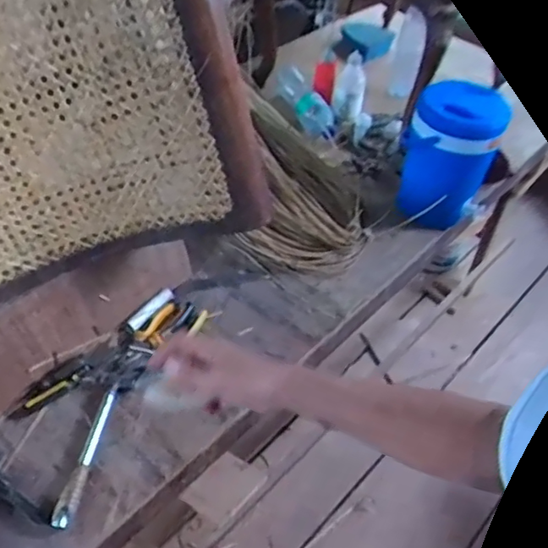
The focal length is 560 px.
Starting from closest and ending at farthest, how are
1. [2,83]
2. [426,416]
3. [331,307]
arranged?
[426,416] → [2,83] → [331,307]

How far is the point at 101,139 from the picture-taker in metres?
0.73

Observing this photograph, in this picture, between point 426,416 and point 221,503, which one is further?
point 221,503

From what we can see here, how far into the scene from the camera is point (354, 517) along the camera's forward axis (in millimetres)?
1417

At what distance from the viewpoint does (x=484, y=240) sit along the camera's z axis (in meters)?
1.88

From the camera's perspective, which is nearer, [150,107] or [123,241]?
[150,107]

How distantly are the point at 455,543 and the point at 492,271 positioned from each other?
2.988 ft

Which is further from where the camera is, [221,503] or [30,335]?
[221,503]

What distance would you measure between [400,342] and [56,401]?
1.11 meters

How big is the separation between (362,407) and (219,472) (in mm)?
854

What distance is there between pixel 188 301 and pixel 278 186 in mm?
258

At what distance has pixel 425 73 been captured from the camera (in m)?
1.45

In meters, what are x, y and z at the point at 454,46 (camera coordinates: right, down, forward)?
(0.432, -0.545, 1.335)

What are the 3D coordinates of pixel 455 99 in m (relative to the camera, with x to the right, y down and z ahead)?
(0.335, -0.322, 1.029)

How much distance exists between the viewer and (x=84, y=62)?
26.57 inches

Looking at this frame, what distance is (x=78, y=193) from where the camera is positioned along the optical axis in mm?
766

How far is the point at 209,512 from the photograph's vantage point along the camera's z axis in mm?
1306

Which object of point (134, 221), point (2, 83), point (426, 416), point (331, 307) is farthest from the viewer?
point (331, 307)

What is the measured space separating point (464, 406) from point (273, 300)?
1.646 ft

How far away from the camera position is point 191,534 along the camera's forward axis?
4.479 ft

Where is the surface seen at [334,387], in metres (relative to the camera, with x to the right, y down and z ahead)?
(0.062, 0.117, 0.576)

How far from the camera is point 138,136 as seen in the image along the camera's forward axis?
73.1cm

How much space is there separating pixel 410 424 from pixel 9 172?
578 millimetres
